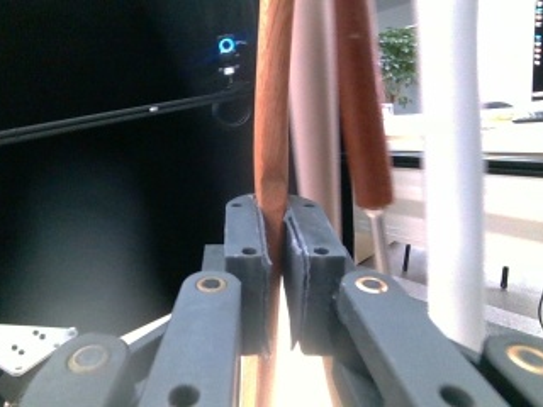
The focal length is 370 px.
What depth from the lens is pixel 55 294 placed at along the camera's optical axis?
1251 millimetres

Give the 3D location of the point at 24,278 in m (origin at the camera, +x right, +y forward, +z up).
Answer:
(-0.845, 1.186, -0.259)

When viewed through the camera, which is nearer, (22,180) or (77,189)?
(22,180)

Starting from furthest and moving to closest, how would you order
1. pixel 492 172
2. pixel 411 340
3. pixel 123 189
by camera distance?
pixel 123 189, pixel 492 172, pixel 411 340

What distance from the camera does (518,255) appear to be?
4.351ft

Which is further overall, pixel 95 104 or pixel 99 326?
pixel 99 326

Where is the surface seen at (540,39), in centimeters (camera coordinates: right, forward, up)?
(95.9, 140.5, 58.8)

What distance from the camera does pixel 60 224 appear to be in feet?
4.048

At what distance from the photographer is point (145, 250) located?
56.77 inches

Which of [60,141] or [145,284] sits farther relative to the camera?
[145,284]

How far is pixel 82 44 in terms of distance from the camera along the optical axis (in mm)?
1199

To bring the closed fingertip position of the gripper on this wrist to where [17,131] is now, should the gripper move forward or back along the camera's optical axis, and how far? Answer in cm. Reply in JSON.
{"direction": "forward", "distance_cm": 99.0}

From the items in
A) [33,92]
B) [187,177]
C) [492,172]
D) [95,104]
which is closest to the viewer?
[492,172]

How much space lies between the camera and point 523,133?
1.216 meters

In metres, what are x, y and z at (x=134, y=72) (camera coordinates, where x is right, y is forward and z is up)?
(-0.506, 1.320, 0.487)

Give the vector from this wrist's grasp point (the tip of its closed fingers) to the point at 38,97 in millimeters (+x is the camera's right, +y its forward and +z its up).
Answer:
(-762, 1023, 354)

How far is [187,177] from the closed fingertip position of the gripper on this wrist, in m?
1.454

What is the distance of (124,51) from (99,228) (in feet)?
2.143

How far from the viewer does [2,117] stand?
108.1cm

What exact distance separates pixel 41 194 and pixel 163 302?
648 millimetres

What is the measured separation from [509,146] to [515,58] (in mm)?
664

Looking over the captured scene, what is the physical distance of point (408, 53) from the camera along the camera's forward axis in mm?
3739

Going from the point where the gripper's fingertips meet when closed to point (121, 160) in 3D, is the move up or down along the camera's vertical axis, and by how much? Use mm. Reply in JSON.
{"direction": "up", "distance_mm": 168}

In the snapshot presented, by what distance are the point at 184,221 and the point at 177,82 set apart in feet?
1.857

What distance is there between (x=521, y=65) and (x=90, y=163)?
1697mm

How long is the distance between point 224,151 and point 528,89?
1229 mm

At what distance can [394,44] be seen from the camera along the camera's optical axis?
382.7cm
